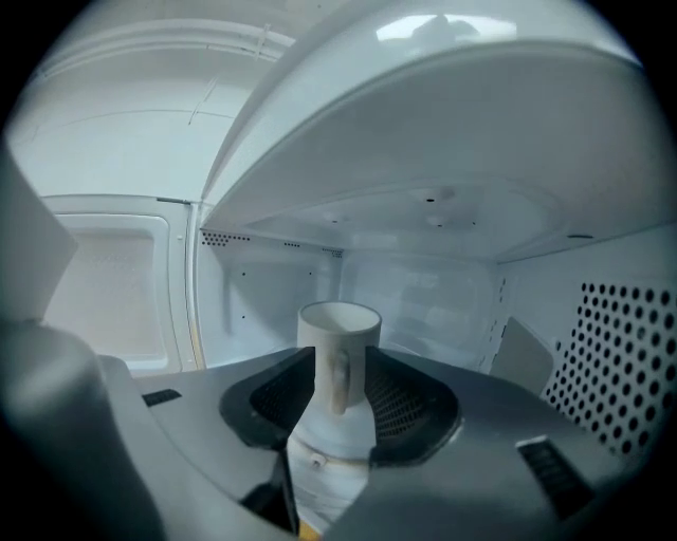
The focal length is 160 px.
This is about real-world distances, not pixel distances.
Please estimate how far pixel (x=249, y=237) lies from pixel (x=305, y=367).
175 millimeters.
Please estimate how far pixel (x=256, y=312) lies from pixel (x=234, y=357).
74 millimeters.
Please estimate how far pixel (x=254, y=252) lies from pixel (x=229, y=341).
129 millimeters.
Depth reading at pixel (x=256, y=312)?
216 millimeters.
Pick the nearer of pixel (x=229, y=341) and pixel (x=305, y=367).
Pixel (x=305, y=367).
